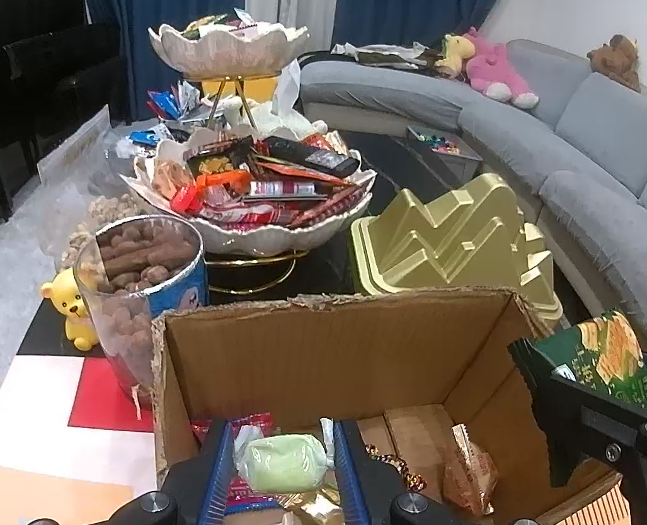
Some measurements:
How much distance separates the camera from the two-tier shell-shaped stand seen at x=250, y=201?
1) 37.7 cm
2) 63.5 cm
1
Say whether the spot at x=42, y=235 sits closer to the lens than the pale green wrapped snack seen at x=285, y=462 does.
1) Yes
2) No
2
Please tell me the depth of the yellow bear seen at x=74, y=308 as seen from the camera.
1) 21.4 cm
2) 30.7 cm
2
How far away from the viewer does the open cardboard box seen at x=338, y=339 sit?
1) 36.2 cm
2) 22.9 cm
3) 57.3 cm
2
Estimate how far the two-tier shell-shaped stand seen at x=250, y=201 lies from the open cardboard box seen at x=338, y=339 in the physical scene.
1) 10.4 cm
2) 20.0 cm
2
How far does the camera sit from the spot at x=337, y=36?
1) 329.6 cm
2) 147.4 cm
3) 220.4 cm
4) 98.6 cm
3
